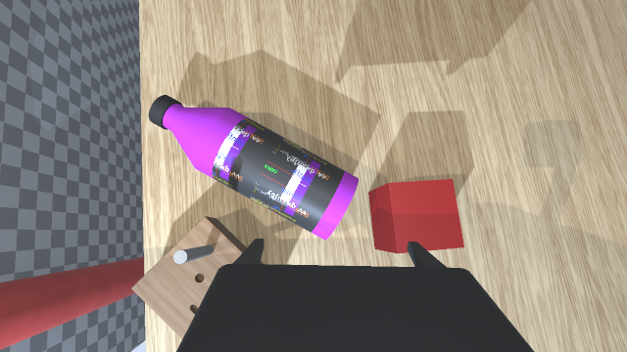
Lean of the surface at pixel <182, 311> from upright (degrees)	90
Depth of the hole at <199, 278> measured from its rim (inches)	0.3
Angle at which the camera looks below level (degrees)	77
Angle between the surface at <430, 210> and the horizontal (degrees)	0
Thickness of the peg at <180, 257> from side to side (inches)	0.3
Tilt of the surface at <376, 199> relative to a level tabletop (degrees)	90
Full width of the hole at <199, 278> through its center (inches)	0.3
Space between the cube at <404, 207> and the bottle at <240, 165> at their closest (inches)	0.9
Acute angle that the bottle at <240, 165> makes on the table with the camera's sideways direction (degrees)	28
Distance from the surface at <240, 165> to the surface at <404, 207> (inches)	5.7
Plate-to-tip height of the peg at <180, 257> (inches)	2.6
